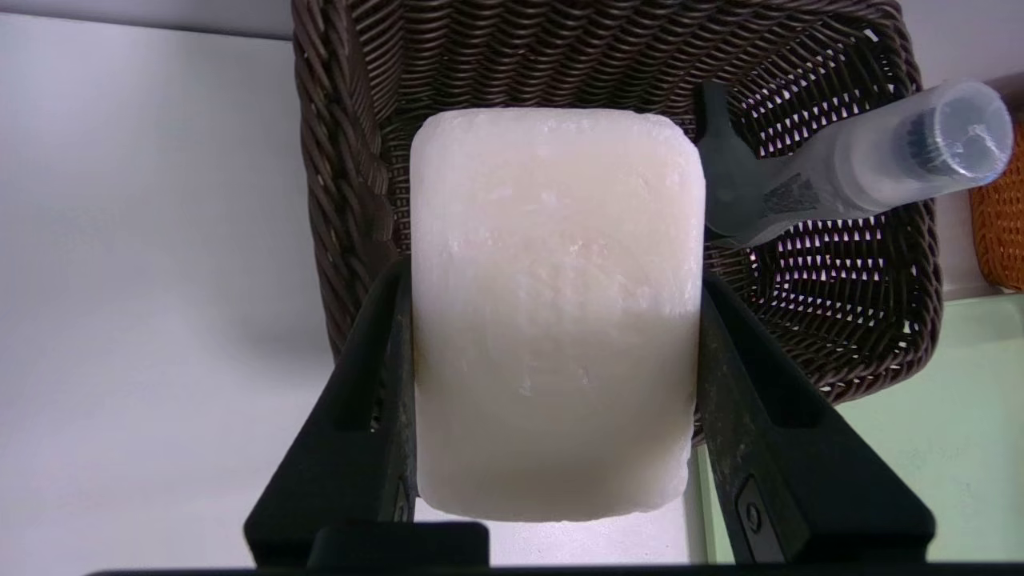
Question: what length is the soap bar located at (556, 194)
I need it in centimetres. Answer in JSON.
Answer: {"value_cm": 9.0}

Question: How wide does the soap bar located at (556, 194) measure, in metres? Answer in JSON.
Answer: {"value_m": 0.063}

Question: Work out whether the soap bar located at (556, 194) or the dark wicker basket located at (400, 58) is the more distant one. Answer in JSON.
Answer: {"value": "dark wicker basket"}

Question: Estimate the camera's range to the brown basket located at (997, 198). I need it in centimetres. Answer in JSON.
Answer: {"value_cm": 42.6}

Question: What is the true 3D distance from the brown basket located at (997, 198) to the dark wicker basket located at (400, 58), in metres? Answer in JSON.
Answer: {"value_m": 0.497}

